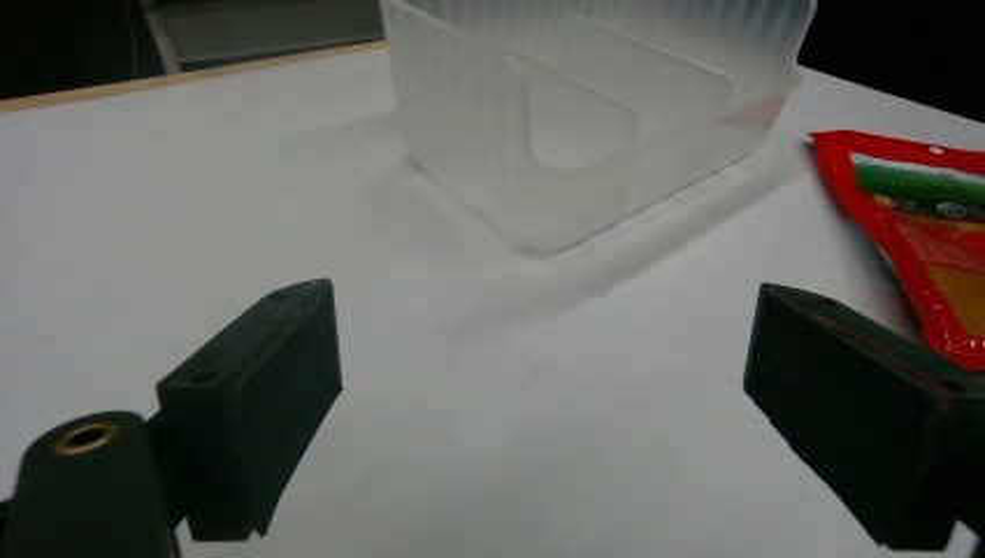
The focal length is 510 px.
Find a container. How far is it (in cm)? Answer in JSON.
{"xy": [579, 103], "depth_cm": 24.8}
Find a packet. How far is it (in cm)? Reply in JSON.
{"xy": [907, 184], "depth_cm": 30.6}
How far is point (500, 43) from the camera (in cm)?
31.5
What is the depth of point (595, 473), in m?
0.168
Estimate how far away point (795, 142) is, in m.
0.356
